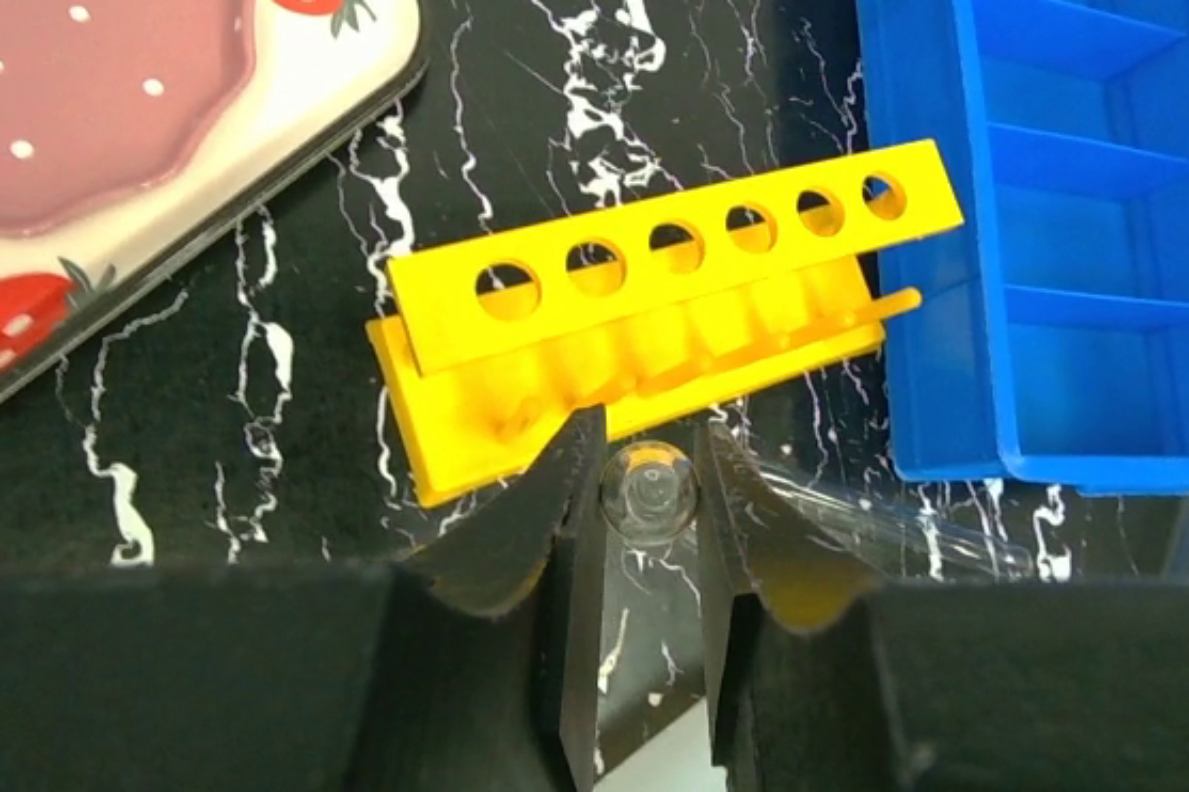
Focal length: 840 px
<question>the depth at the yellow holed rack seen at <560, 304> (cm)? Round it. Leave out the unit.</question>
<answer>28</answer>
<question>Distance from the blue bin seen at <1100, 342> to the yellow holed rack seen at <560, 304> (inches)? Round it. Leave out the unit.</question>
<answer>14</answer>
